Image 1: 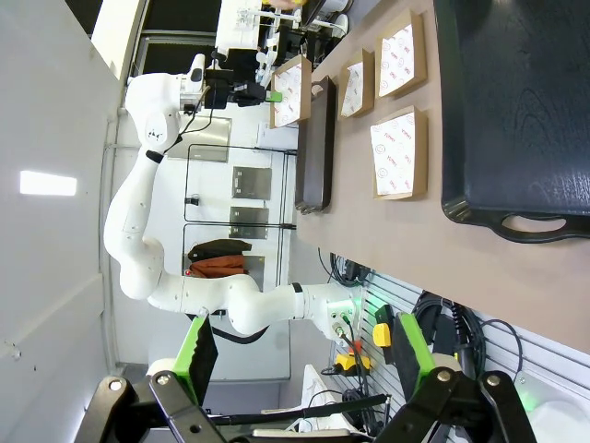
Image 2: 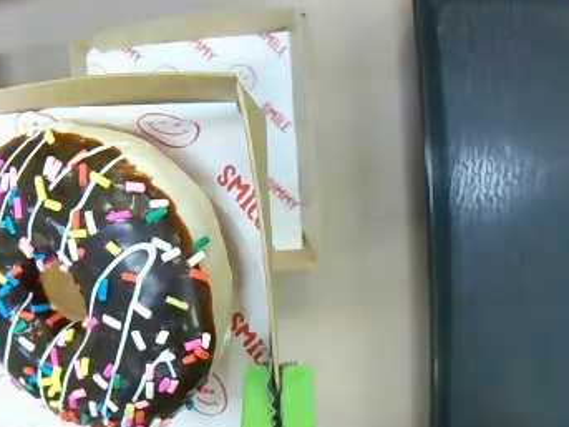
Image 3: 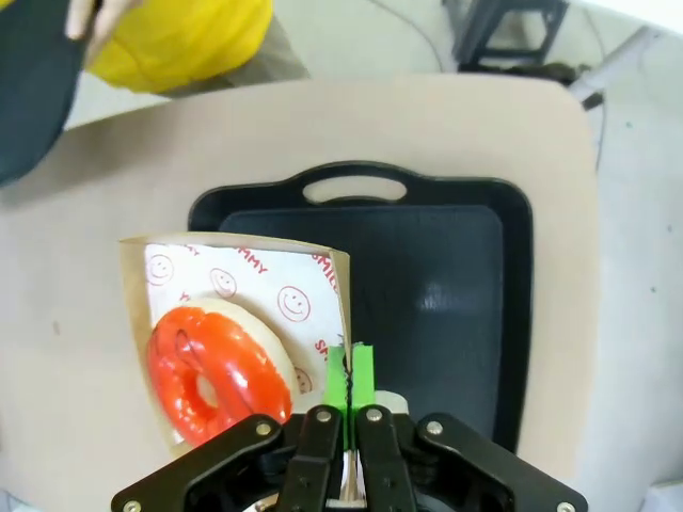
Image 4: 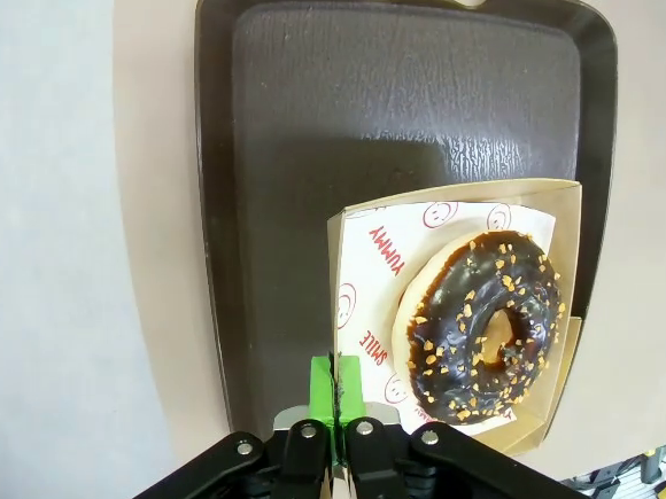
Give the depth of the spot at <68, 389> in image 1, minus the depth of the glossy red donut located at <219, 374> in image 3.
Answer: 2.14 m
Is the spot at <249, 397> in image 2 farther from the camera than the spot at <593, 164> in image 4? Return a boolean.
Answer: false
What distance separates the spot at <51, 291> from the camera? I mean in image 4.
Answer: about 0.30 m
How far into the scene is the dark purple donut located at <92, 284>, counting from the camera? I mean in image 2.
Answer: about 0.15 m
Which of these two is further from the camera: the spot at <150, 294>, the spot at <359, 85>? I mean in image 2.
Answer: the spot at <359, 85>
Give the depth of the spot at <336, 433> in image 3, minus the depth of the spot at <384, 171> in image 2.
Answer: -0.26 m
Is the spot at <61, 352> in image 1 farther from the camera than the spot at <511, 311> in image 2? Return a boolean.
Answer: true
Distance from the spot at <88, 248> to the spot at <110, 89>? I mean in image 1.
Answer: about 1.90 m
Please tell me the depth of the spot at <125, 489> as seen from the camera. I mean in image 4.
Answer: about 0.37 m
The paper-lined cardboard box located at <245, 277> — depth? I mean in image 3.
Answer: about 0.17 m
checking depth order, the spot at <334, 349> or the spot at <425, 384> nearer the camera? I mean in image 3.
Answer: the spot at <334, 349>
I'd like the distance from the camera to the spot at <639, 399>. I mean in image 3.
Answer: about 1.08 m
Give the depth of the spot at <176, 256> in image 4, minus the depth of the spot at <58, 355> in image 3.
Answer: -0.10 m
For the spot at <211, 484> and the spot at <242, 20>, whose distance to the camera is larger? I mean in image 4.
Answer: the spot at <242, 20>
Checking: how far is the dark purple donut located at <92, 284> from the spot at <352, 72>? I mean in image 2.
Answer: about 0.24 m
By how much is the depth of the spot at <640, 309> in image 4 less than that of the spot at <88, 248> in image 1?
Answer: 2.82 m
